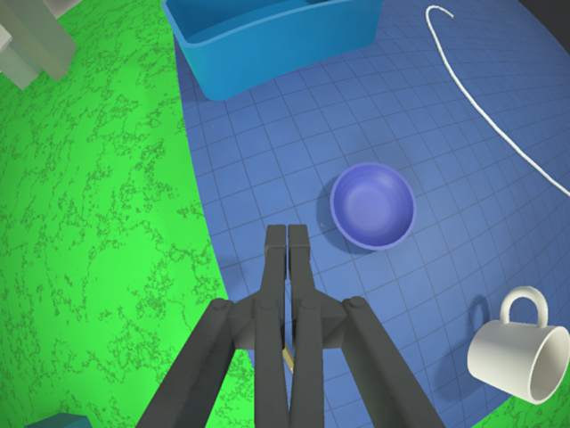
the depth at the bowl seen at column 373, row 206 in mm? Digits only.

227

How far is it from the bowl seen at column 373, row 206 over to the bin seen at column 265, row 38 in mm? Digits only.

200

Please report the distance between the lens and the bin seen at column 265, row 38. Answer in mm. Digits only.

218

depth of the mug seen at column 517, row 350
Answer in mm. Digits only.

122

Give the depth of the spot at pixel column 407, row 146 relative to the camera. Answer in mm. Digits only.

245

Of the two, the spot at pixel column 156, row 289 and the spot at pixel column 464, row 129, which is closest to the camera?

spot at pixel column 464, row 129

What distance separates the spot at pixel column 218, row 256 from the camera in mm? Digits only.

228

